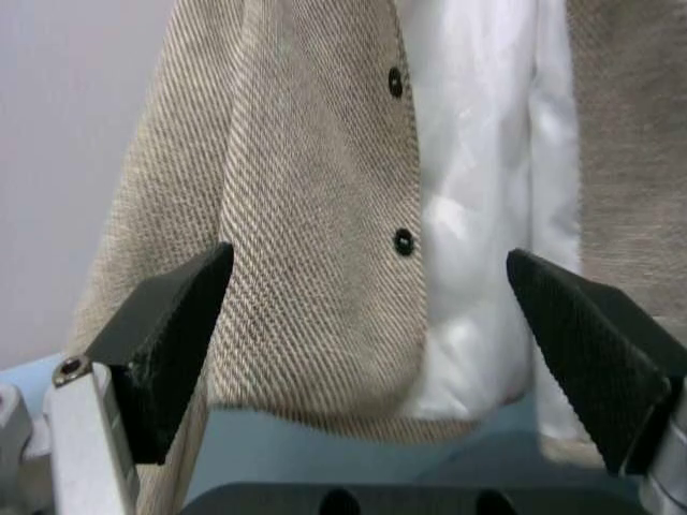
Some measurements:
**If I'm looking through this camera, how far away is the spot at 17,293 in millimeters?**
roughly 574 mm

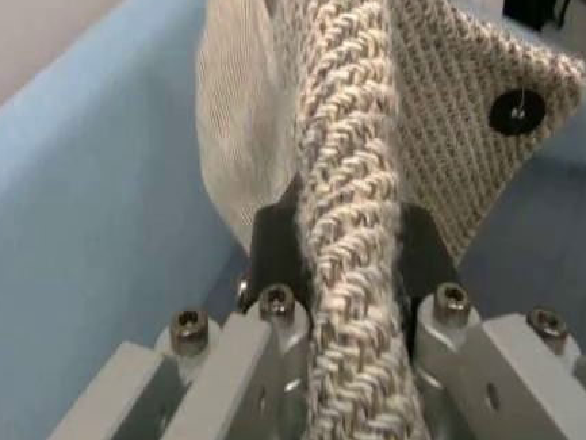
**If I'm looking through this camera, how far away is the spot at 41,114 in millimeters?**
roughly 589 mm

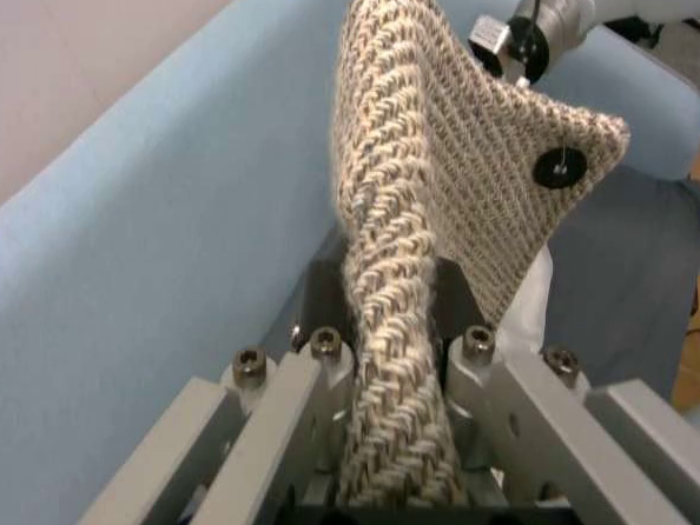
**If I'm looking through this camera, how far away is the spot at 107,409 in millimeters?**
roughly 568 mm

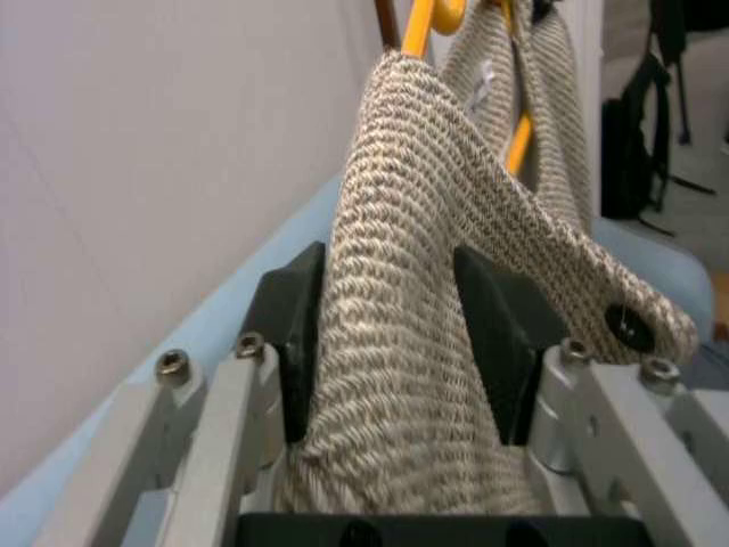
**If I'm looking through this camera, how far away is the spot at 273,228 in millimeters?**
roughly 864 mm

